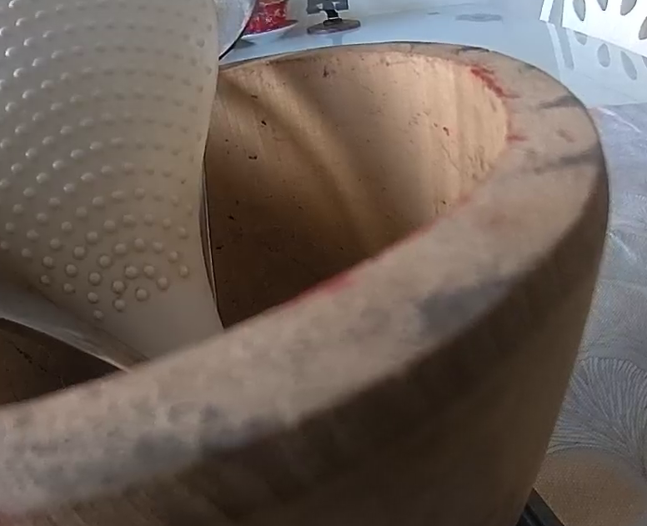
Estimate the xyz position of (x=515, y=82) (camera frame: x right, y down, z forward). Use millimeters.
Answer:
(29, -27, 70)

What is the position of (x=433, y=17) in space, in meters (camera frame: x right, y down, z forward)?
(0.206, -0.450, 0.848)

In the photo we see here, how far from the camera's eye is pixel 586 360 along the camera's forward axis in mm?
174

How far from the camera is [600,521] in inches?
4.85

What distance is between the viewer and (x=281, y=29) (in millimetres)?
840

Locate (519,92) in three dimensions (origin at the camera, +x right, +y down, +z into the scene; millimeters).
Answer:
(28, -25, 67)

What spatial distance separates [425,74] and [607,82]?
0.50m

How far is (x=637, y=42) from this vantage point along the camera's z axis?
0.65 metres

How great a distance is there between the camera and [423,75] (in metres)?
0.08

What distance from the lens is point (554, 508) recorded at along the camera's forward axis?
5.14 inches

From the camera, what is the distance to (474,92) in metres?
0.07

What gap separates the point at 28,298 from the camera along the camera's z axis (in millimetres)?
72

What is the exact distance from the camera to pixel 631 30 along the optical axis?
654 mm
